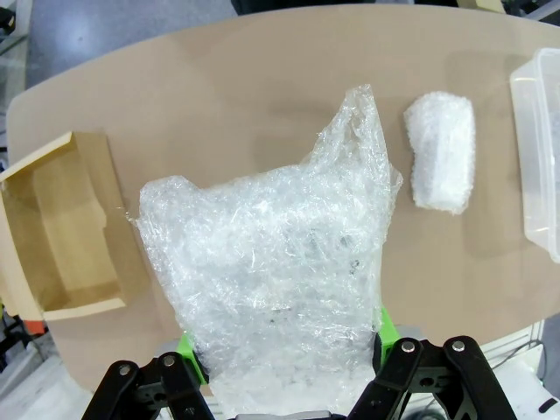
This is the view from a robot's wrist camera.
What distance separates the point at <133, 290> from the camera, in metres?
0.402 m from the camera.
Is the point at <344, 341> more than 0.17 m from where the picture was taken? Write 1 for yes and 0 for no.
0
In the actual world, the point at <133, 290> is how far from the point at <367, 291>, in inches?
Approximately 15.3 in.
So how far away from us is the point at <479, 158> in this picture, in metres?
0.427 m or so.
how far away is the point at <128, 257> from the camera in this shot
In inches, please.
The camera is 16.3 in from the point at <128, 257>.
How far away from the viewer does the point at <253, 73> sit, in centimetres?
Its depth is about 41.3 cm.
